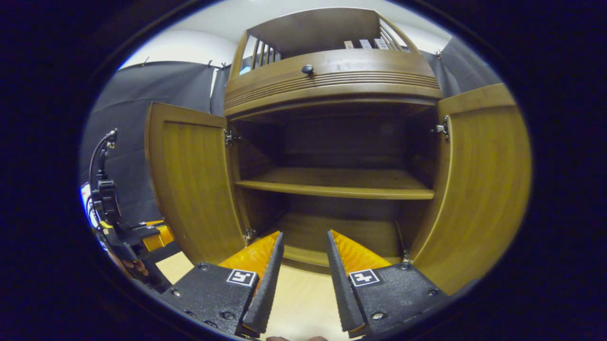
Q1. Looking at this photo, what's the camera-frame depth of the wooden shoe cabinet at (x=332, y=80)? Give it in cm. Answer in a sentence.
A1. The wooden shoe cabinet at (x=332, y=80) sits 25.6 centimeters from the camera.

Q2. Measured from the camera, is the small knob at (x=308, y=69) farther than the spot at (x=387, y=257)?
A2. no

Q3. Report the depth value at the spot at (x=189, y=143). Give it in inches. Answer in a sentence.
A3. The camera sees the spot at (x=189, y=143) at a depth of 11.0 inches.

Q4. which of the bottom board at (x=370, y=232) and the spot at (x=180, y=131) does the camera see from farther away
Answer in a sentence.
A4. Checking the bottom board at (x=370, y=232) against the spot at (x=180, y=131), the farther from the camera turns out to be the bottom board at (x=370, y=232).

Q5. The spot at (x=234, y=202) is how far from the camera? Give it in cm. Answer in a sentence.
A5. The camera sees the spot at (x=234, y=202) at a depth of 42.4 centimeters.

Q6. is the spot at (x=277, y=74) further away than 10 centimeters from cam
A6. yes

